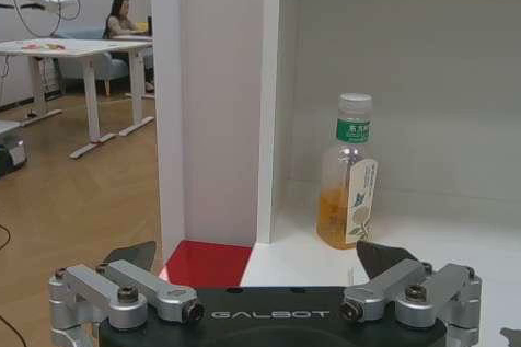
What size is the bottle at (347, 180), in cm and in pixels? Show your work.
Real span ≈ 20.5 cm
Endpoints: (339, 248), (358, 93)
Apparent span = sqrt((358 - 339)^2 + (248 - 93)^2) = 156 px
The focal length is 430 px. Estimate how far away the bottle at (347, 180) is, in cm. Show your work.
Depth = focal length * real span / apparent span = 430 * 20.5 / 156 = 56.5 cm
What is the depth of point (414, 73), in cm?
69.6
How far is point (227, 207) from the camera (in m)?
0.858
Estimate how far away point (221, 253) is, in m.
0.843
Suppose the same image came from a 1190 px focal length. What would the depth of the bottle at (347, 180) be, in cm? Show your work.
Depth = focal length * real span / apparent span = 1190 * 20.5 / 156 = 156.4 cm
